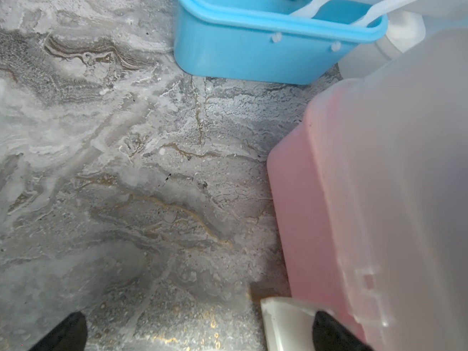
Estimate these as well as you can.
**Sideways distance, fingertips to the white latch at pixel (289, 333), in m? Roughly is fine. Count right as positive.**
0.06

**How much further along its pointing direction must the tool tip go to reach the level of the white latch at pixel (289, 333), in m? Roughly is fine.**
0.03

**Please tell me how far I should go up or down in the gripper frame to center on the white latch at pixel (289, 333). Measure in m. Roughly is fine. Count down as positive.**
0.07

